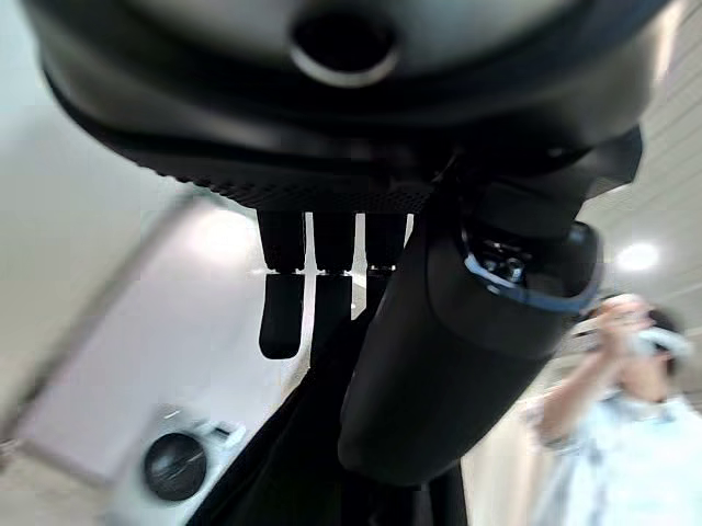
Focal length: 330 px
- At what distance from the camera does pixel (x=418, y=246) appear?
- 6.5 cm.
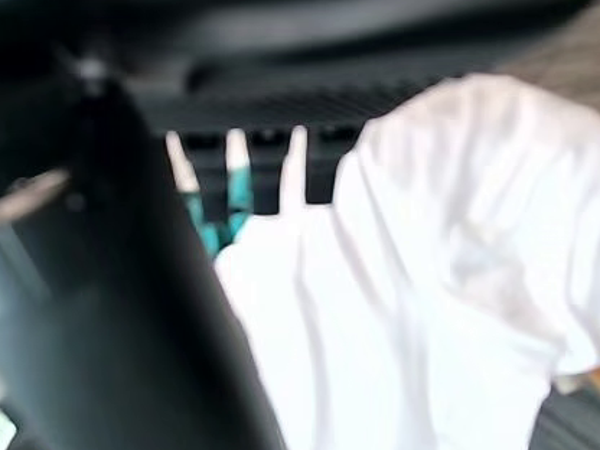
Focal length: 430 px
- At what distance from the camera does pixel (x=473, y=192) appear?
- 37.4 cm.
